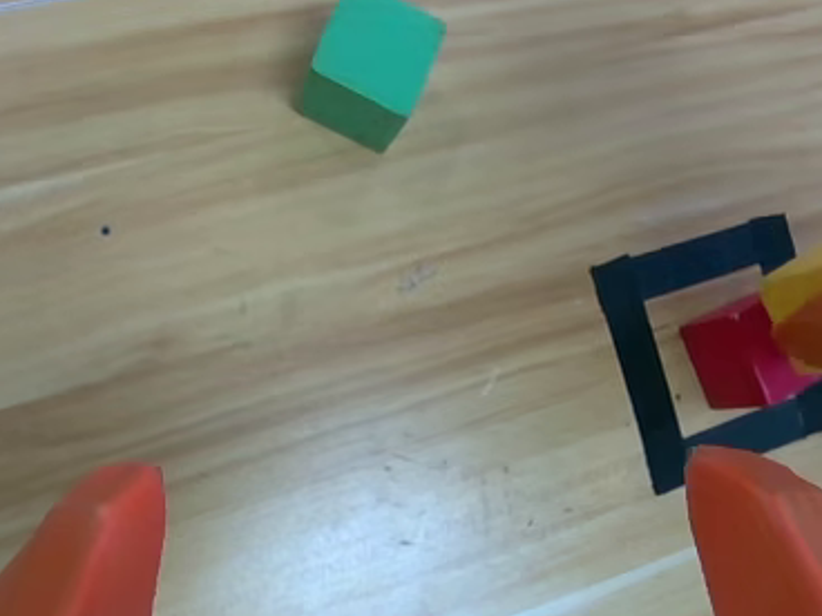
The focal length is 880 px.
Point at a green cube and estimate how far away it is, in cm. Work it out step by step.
Location: (378, 50)
Endpoints: (342, 134), (399, 0)
Apparent span = √((399 - 342)² + (134 - 0)²) = 146 px
Actual span ≈ 5.3 cm
Depth = focal length × actual span / apparent span = 880 × 5.3 / 146 = 31.9 cm
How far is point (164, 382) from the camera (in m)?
0.335
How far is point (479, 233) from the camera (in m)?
0.365
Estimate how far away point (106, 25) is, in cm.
33.2
